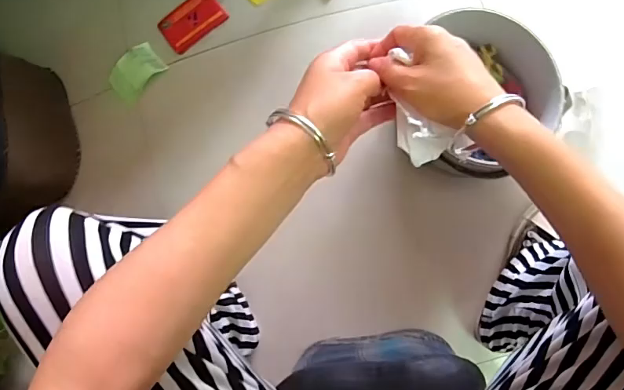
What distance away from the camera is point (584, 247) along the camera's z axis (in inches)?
10.81

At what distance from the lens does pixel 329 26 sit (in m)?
0.743

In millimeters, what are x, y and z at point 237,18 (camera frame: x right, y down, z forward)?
(-118, -296, 756)

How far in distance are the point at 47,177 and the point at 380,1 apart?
59.7 cm

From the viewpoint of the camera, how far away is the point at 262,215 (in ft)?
1.023

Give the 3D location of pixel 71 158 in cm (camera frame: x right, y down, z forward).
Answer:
(-40.2, -7.5, 74.3)

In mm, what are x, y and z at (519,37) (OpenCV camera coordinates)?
(391, -315, 829)

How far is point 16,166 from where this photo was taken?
58.9 centimetres

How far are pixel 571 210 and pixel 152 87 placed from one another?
0.671 m

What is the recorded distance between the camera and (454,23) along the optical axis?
0.856 m

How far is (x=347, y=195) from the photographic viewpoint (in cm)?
72.7

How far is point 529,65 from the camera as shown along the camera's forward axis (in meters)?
0.796

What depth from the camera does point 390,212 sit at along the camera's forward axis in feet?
2.362

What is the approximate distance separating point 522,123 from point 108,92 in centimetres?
68.9

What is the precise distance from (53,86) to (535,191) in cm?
76.0

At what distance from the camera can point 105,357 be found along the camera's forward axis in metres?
0.246

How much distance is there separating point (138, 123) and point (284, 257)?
325 mm
